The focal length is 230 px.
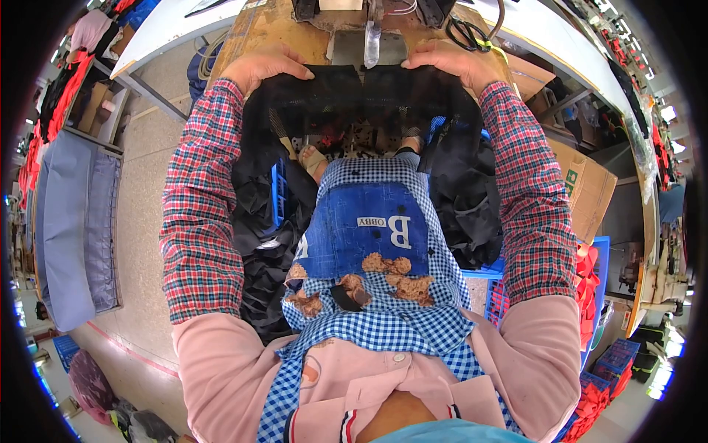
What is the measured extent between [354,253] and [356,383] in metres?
0.296

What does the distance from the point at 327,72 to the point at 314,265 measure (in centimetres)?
35.2

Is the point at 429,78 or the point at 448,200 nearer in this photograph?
the point at 429,78

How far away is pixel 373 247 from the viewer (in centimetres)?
44.8

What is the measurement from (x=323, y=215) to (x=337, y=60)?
28.9 centimetres

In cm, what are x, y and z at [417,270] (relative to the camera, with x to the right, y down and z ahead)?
(12.3, 9.0, 42.6)

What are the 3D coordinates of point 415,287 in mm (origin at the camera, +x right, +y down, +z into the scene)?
(113, 117, 399)

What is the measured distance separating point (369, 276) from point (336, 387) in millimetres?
285

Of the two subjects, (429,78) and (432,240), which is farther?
(432,240)

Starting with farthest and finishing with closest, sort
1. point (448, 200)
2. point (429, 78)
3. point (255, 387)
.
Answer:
point (448, 200), point (429, 78), point (255, 387)

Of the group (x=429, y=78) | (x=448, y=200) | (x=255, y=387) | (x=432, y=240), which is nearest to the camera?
(x=255, y=387)

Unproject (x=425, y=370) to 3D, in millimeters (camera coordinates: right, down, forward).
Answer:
(67, 137, 175)

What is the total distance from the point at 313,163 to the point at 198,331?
2.483 feet

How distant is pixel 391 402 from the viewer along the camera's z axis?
152mm

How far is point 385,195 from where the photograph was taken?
0.424 meters

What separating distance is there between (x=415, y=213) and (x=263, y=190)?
56.8 cm

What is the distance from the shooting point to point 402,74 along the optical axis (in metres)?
0.294

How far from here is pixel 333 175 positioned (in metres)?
0.464

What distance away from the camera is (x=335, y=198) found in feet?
1.419

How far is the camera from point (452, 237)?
762 millimetres

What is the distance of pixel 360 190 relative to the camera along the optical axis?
43.0 cm

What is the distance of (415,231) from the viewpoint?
423 millimetres
